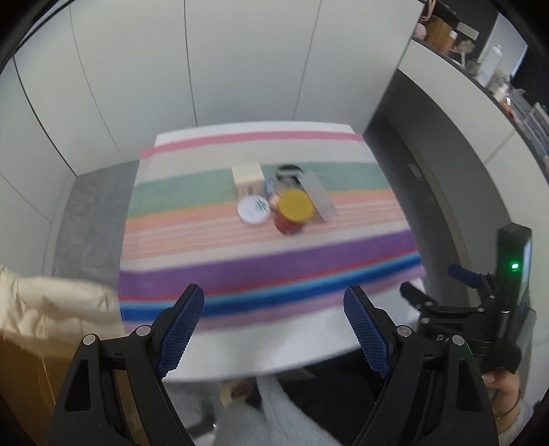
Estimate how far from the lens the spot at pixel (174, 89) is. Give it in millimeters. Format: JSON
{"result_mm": 652}
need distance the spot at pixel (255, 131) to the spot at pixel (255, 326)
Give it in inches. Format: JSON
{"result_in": 16.8}
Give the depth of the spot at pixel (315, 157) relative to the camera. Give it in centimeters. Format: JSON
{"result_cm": 45.7}
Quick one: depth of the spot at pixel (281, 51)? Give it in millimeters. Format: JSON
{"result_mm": 586}
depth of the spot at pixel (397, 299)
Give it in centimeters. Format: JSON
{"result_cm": 34.0}
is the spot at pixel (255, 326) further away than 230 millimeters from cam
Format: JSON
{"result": true}
